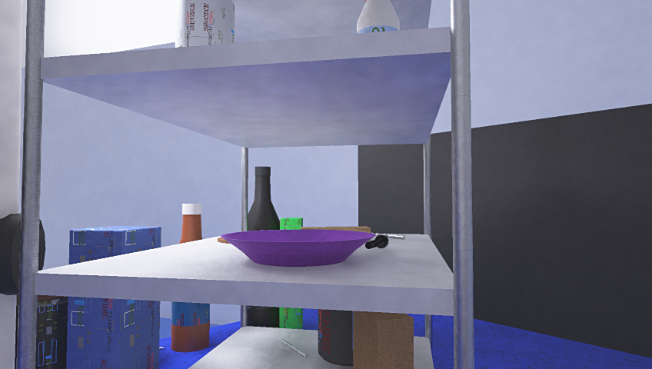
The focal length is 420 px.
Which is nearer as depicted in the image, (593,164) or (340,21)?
(340,21)

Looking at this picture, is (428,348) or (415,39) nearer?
(415,39)

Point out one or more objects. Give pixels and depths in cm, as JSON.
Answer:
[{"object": "plate", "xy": [297, 250], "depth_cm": 32.7}, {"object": "bolt", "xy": [379, 242], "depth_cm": 46.0}]

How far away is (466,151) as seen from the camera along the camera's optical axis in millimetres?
254

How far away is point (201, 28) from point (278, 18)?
17.1 cm

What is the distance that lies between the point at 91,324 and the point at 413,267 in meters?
0.377

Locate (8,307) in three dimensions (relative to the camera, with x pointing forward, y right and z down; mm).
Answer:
(364, -278, 107)

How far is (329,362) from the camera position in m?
0.563

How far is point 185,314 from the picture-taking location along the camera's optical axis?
64.9 centimetres

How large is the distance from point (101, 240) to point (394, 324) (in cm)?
34.9

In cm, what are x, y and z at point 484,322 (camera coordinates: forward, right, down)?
(80.7, 30.8, 26.8)

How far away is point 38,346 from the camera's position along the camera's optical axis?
0.486 m

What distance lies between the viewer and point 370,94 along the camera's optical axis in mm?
370

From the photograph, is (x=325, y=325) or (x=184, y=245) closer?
(x=184, y=245)

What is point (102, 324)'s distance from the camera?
1.552 ft

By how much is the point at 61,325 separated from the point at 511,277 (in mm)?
723

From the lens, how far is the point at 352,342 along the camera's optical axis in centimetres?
54.8

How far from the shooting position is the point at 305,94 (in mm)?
367
